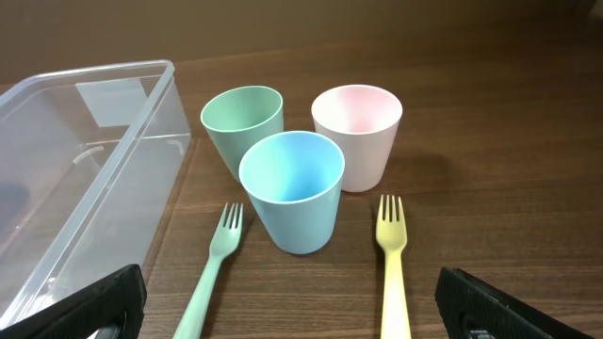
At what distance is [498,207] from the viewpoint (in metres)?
0.275

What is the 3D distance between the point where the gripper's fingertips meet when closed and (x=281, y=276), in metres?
0.165

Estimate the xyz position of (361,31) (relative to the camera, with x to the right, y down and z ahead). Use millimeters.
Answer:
(116, -253, 563)

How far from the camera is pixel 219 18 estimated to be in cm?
54.1

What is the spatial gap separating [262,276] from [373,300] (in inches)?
3.53

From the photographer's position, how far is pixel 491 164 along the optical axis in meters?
0.314

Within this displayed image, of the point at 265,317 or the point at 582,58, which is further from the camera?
the point at 582,58

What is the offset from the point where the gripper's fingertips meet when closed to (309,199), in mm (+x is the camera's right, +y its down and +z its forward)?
(7, -15, 100)

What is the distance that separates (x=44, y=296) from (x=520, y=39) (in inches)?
26.75

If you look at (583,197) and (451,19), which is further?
(451,19)

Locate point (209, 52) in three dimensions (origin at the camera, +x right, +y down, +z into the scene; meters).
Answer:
(-0.170, -0.221, 0.580)

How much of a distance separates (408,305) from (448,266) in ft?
0.159

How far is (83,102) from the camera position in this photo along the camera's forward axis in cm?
37.2

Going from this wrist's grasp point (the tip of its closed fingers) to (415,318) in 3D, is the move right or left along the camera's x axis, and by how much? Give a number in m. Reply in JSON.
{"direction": "right", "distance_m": 0.084}

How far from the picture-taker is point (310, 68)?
50.9 centimetres

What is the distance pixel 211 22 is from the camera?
544mm

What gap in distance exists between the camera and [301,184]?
27.0 centimetres

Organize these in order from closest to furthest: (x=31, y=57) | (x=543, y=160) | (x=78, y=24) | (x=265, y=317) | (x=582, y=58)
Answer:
(x=265, y=317) < (x=543, y=160) < (x=582, y=58) < (x=78, y=24) < (x=31, y=57)

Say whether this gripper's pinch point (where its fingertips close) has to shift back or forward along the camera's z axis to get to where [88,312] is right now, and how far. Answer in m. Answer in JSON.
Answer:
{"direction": "back", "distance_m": 0.026}

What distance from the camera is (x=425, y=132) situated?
1.188 feet

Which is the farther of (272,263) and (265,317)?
(272,263)

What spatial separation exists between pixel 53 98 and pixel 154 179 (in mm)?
198

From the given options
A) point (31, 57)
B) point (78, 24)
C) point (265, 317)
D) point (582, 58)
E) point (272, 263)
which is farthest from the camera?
point (31, 57)

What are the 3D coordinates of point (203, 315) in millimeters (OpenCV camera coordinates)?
(-72, 111, 228)

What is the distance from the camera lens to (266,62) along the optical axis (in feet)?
1.777

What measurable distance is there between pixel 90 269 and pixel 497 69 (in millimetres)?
543

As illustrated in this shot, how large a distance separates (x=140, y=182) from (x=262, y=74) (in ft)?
1.000
